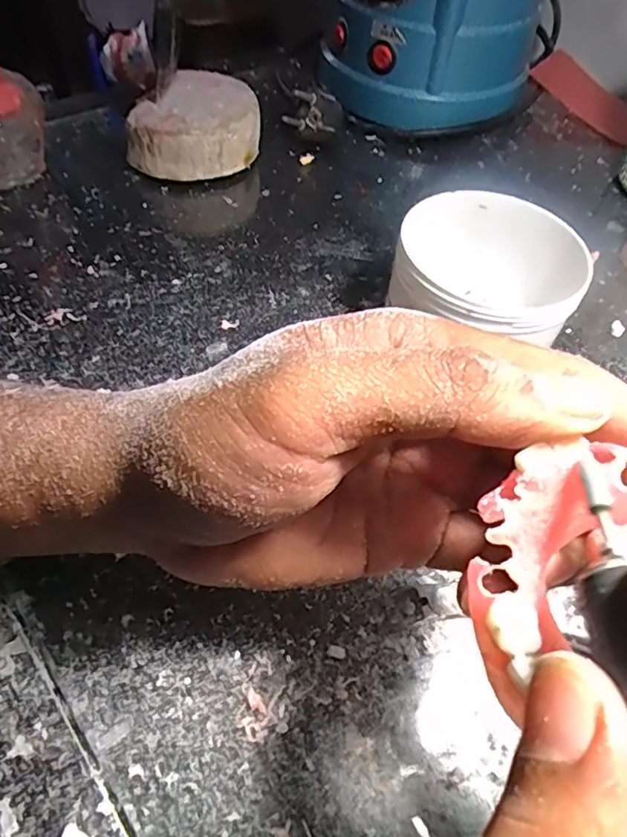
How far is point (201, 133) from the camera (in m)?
0.376
